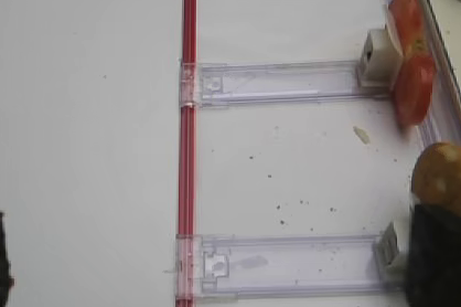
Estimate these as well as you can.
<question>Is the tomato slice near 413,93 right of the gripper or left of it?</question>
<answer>right</answer>
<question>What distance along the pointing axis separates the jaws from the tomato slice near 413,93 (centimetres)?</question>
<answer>about 20.5 cm</answer>
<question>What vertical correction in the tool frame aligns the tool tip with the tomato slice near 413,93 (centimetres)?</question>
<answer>down 3.3 cm</answer>
